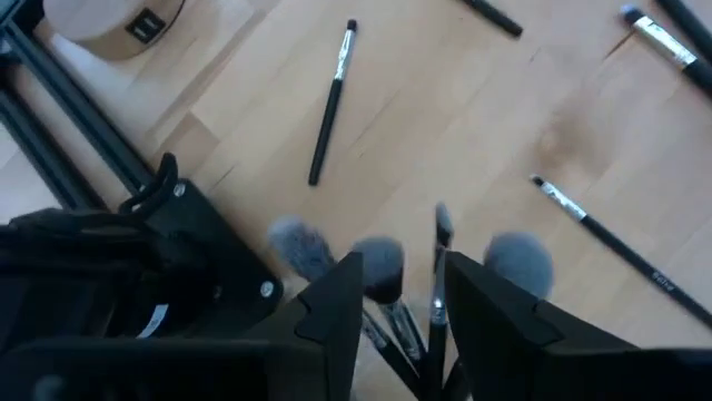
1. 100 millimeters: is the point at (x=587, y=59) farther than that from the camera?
Yep.
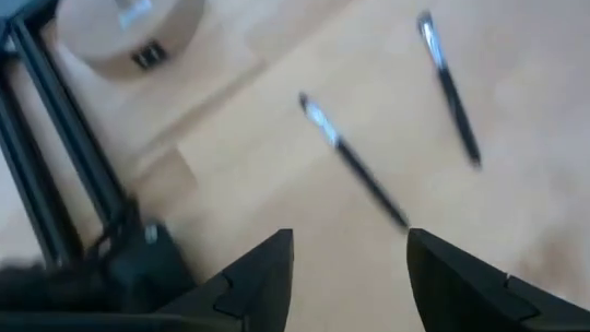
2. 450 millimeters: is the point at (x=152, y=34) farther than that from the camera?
Nope.
